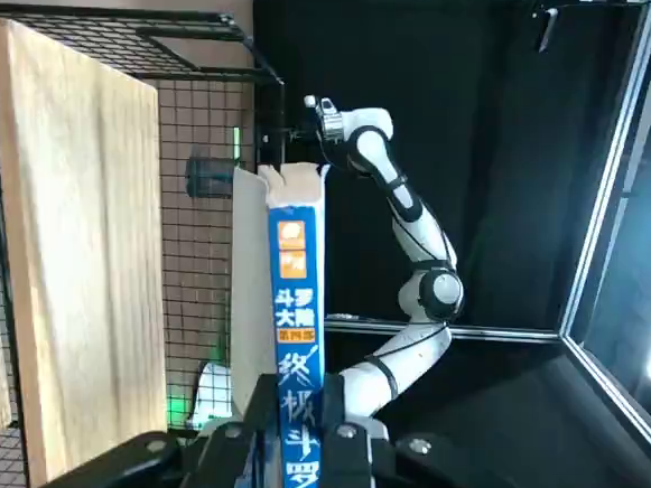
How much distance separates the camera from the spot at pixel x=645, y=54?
I'd estimate 1.234 m.
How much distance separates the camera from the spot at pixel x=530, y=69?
I'd estimate 1.321 m.
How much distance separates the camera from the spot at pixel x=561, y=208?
I'd estimate 1.433 m.
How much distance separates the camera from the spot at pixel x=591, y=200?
I'd estimate 1.391 m.
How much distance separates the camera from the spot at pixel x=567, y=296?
I'd estimate 1.495 m.
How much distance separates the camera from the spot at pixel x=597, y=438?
I'd estimate 1.159 m.
